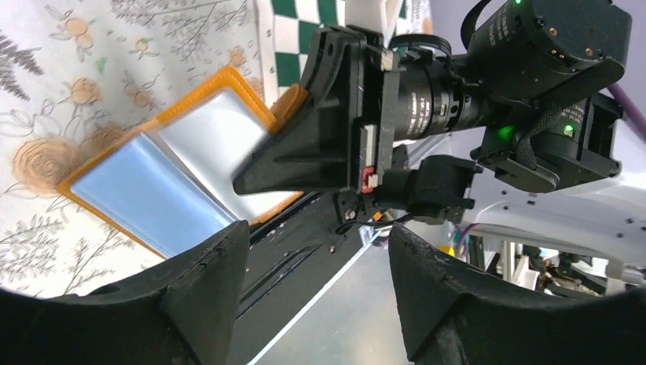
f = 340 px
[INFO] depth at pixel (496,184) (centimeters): 40.4
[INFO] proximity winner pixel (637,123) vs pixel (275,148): pixel (275,148)
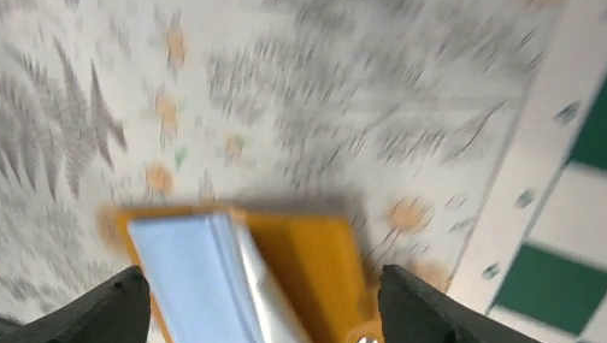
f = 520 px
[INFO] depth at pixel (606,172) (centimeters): 19.7
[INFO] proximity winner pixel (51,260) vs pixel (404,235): pixel (404,235)
